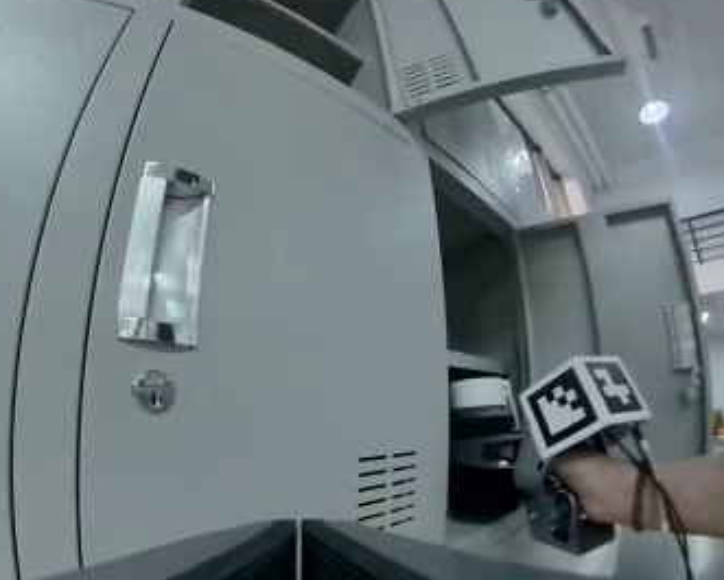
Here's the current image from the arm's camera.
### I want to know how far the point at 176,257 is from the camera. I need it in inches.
The camera is 6.4 inches from the point at 176,257.

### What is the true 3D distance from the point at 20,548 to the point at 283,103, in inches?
It's about 13.1 inches.

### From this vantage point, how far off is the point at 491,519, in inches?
About 13.3 inches from the camera.

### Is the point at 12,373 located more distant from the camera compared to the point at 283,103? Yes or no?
no

